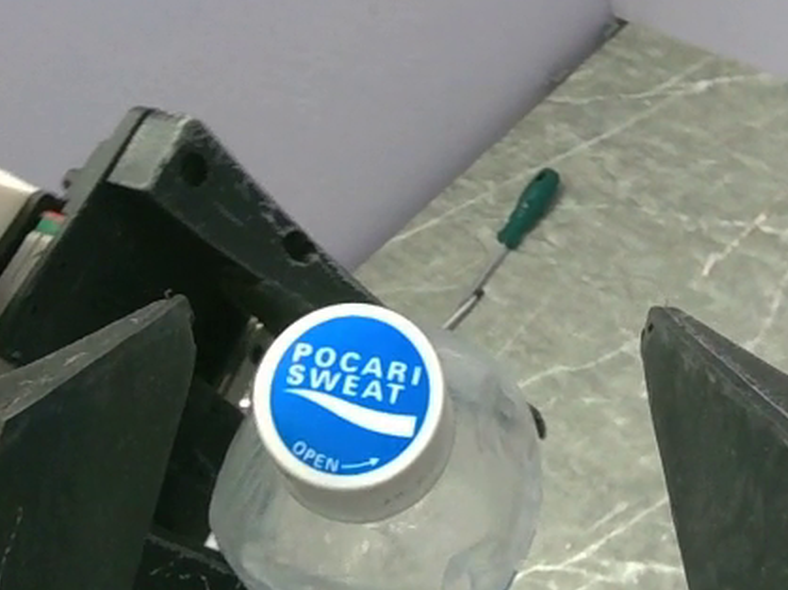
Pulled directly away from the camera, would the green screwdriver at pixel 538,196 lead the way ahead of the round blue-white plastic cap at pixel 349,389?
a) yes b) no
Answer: a
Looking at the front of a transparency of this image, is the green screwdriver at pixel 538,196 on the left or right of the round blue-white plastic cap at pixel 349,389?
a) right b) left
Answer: a
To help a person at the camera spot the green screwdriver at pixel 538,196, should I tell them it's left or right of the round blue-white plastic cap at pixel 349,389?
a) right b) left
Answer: a
